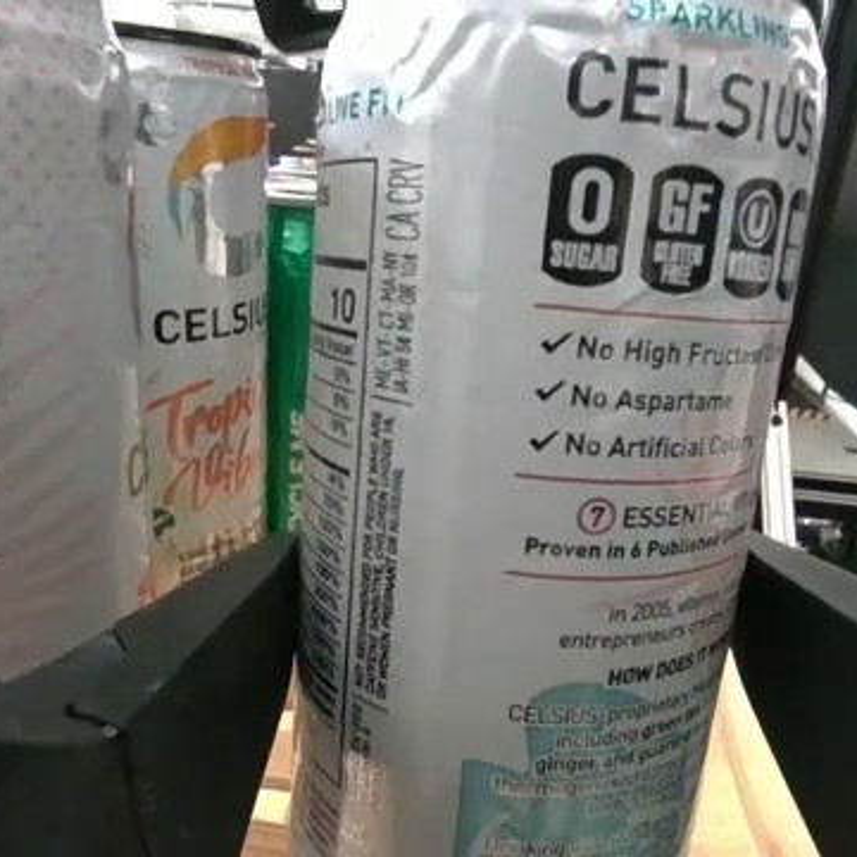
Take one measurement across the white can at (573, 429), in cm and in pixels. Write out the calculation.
True size: about 5.0 cm
Endpoints: (305, 418), (764, 437)
Size in pixels = sqrt((764 - 305)^2 + (437 - 418)^2) = 459 px
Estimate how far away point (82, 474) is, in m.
0.09
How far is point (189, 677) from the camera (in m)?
0.07
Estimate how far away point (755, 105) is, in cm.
7.0
